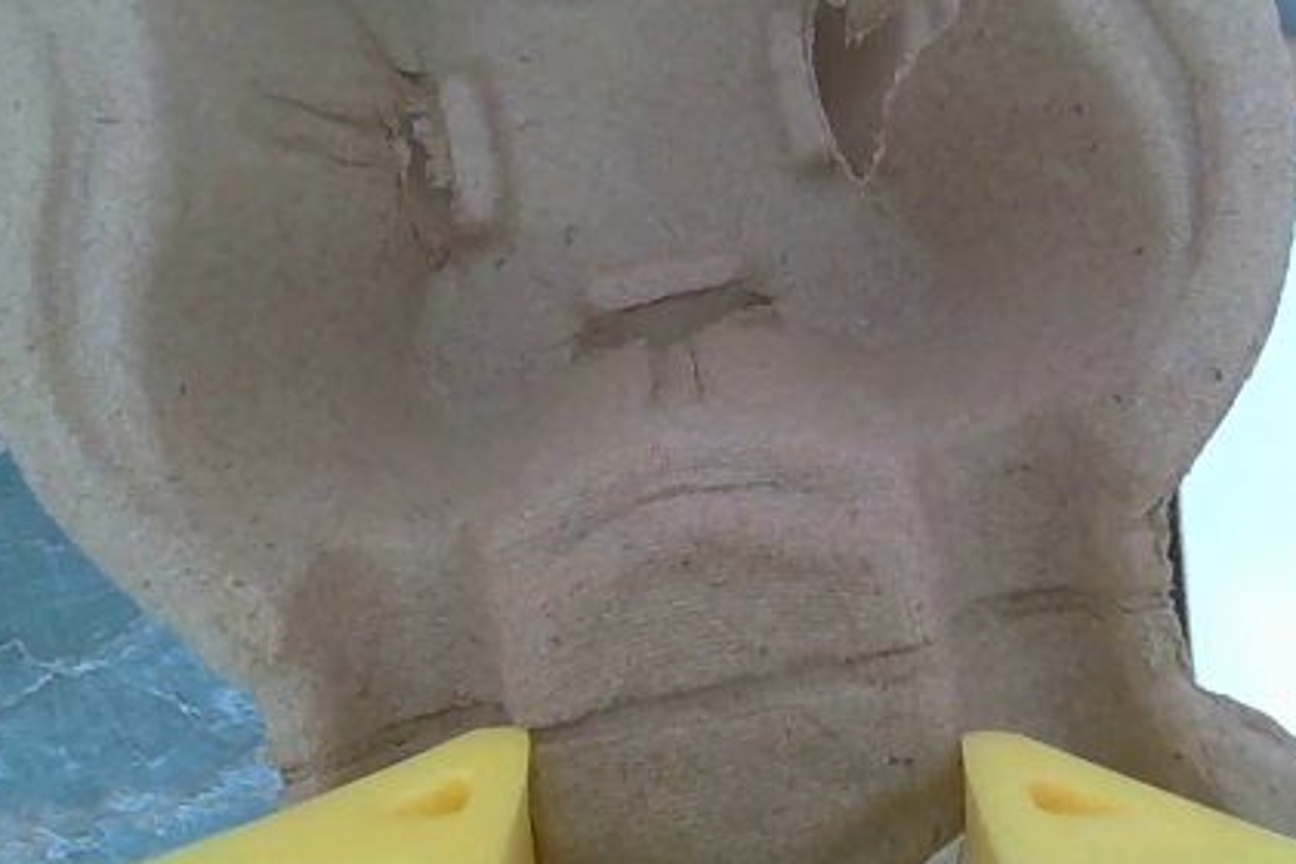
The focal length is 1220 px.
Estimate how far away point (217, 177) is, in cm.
10.3
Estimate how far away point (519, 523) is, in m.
0.093
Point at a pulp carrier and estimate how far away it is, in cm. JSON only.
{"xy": [590, 162], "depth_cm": 13.2}
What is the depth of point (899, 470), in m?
0.093
